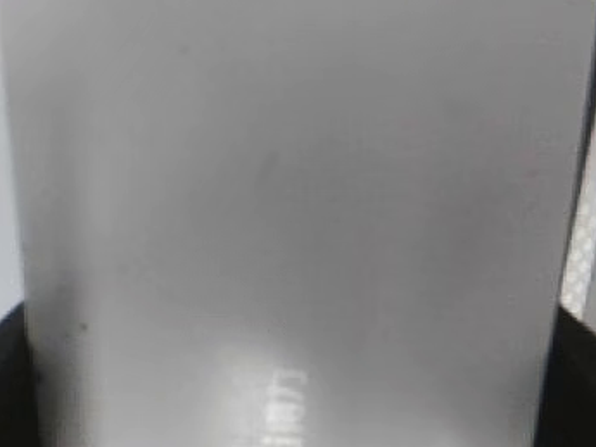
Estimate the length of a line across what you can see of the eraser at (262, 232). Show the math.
Real size: about 6.1 cm
Opposite edges: (21, 232), (564, 232)
Size in pixels = 564 - 21 = 543 px
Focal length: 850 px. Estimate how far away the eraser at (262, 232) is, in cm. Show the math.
Depth = focal length * real size / size in pixels = 850 * 6.1 / 543 = 9.5 cm
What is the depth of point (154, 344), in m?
0.100
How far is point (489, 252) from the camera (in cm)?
9.5
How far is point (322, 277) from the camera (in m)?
0.096
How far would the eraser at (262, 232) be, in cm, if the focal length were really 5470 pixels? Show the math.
Depth = focal length * real size / size in pixels = 5470 * 6.1 / 543 = 61.4 cm
